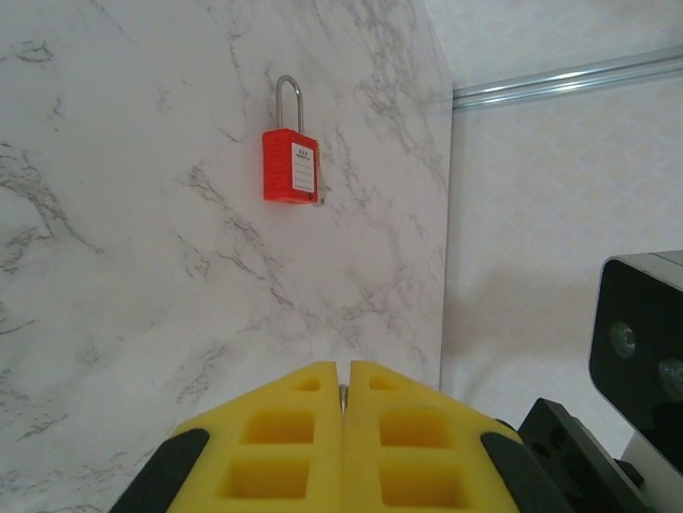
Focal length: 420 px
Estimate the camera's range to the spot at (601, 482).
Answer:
115 millimetres
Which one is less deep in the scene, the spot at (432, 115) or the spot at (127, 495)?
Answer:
The spot at (127, 495)
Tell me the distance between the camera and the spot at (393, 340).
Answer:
492 millimetres
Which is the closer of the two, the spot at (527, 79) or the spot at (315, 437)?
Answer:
The spot at (315, 437)
